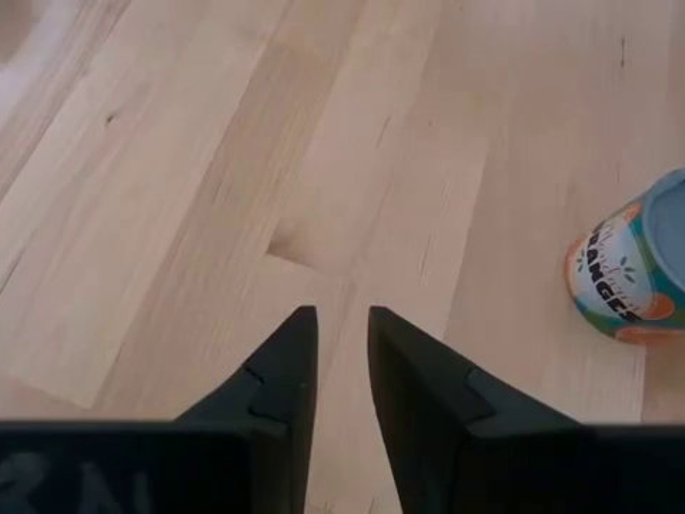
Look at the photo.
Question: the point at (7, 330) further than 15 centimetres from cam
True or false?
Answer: true

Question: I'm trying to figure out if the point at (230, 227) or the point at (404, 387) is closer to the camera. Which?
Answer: the point at (404, 387)

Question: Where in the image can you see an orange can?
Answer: (667, 257)

